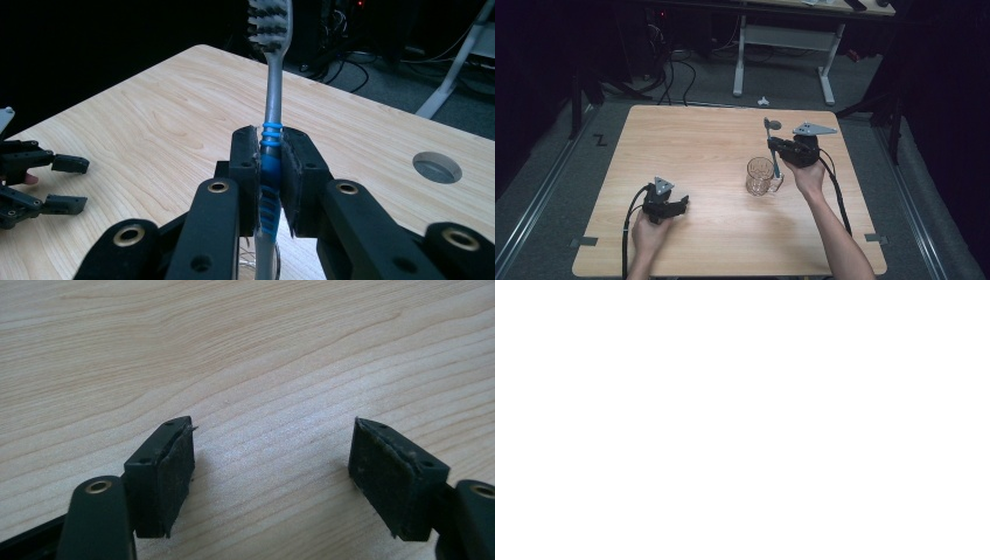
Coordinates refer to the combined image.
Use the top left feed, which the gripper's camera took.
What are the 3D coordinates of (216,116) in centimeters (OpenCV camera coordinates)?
(-5.0, -3.9, 41.6)

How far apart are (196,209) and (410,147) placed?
1.141 feet

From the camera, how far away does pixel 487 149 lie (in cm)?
31.4

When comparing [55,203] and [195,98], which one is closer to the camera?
[55,203]

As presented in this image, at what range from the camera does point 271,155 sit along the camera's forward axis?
0.097 metres

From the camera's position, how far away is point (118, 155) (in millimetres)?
372

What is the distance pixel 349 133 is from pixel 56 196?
0.372m

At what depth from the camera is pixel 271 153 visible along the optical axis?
97 millimetres

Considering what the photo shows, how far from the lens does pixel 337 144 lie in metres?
0.346

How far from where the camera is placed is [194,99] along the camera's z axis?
0.458 m

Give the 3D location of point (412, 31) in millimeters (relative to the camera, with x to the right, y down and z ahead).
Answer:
(1168, -769, 1776)

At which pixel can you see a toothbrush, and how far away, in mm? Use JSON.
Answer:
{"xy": [270, 170], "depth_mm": 96}

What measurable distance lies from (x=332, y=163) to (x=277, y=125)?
24.5 centimetres

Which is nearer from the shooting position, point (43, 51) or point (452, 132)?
point (452, 132)

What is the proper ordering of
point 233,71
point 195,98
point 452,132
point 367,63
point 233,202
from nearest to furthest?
1. point 233,202
2. point 452,132
3. point 195,98
4. point 233,71
5. point 367,63

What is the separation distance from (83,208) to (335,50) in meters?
1.719

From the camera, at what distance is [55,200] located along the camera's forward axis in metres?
0.277

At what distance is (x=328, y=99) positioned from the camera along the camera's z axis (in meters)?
0.418
